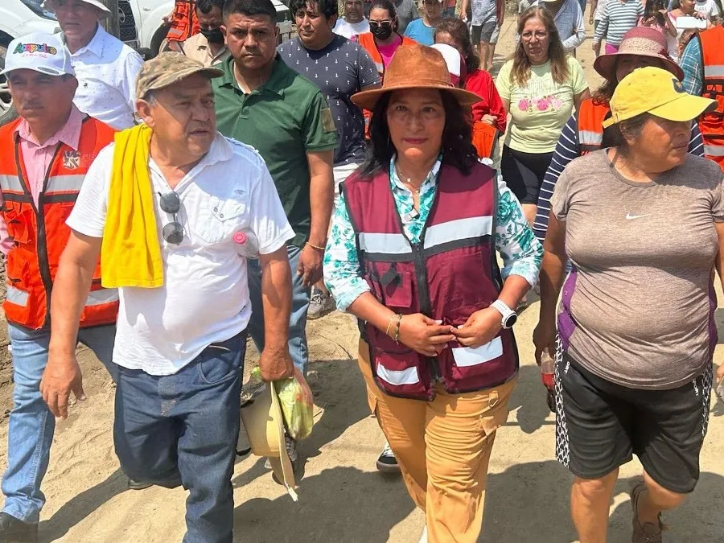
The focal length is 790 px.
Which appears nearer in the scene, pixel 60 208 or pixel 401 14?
pixel 60 208

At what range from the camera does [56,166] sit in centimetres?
322

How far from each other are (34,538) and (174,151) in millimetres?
1984

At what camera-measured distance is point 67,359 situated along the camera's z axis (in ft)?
9.07

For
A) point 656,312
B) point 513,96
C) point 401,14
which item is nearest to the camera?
point 656,312

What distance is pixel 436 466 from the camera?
281cm

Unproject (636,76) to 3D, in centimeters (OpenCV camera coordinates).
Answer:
(90, -64, 254)

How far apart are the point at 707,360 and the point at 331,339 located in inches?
125

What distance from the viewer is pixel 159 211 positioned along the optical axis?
265cm

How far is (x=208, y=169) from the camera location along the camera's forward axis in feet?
8.85

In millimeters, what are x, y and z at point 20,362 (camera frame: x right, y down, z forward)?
(-1462, 390, 3428)

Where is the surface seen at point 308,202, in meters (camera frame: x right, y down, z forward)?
(-0.28, -0.36, 4.13)

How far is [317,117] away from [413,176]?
127 centimetres

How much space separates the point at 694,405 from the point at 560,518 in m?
1.10

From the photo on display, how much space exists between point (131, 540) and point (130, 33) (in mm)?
8178

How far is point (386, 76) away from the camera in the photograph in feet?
8.90

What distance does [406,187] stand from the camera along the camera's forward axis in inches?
107

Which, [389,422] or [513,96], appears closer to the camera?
[389,422]

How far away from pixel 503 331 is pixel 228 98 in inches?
76.9

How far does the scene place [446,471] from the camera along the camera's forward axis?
278cm

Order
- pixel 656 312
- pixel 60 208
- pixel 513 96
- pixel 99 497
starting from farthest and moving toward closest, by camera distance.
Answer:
pixel 513 96 → pixel 99 497 → pixel 60 208 → pixel 656 312

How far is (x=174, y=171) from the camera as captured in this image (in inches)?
106

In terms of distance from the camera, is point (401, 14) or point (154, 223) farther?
point (401, 14)
